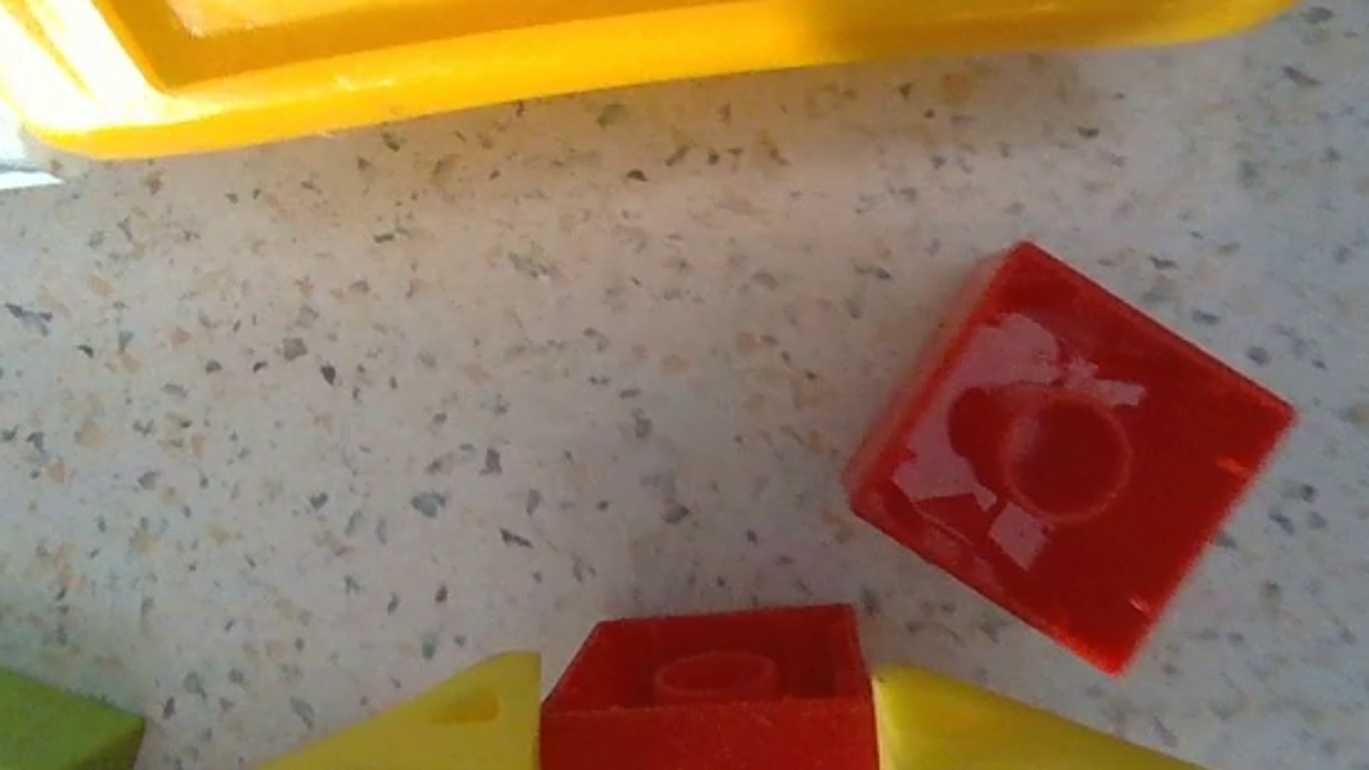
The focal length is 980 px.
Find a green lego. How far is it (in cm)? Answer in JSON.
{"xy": [18, 763], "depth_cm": 11.2}
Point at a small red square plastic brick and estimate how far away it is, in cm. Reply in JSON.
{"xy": [1062, 453], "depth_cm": 9.6}
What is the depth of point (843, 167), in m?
0.119
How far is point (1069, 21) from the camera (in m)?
0.088
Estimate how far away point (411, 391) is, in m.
0.125
